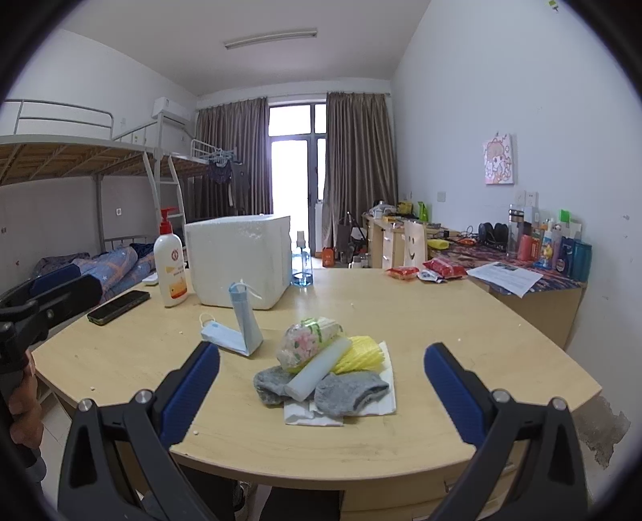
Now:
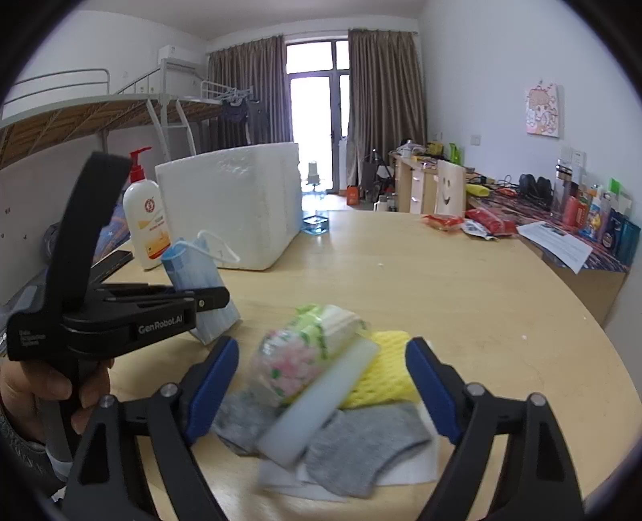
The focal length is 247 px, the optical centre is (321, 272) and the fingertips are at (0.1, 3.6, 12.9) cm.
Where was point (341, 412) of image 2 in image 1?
[332, 372]
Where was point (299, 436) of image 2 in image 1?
[310, 382]
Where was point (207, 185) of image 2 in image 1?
[229, 245]
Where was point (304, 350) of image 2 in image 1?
[310, 334]
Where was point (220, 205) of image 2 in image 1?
[238, 260]
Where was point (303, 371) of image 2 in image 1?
[310, 346]
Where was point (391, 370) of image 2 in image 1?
[359, 353]
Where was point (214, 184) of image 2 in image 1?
[235, 244]
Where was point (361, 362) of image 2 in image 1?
[342, 348]
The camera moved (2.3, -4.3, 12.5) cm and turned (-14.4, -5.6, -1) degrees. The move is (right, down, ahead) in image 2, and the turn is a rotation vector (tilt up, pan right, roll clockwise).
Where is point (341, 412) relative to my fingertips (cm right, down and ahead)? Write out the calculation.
Match in image 1: (332, 372)
Lens distortion: noticeable, but triangulation still works here
With the camera's turn undone = (332, 372) rotated by (14.4, 5.6, 1) degrees = (354, 306)
Parallax in y = 306 - 412 = -106 px
Pixels from centre = 306 - 272 = 34 px
Depth = (focal length × move down - pixels from centre × move ahead) / parallax = (247 × (-4.3) - 34 × 12.5) / (-106) = (-1062.1 - 425) / (-106) = -1487.1 / (-106) = 14.0 cm
Right of the camera ≈ 1.3 cm
Down from the camera ≈ 9.0 cm
Offset = (right, down, depth) - fingertips = (1.3, 9.0, 14.0) - (0.1, 3.6, 12.9) = (1.2, 5.4, 1.1) cm
Would the fingertips close on that exact spot? no
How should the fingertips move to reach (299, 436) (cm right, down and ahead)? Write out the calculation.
Match in image 1: (310, 382)
Lens distortion: too large to triangulate
Depth ≈ 11.4 cm
Right of the camera ≈ -1.2 cm
Down from the camera ≈ 9.0 cm
Offset = (right, down, depth) - fingertips = (-1.2, 9.0, 11.4) - (0.1, 3.6, 12.9) = (-1.3, 5.4, -1.5) cm
Would the fingertips close on that exact spot? no
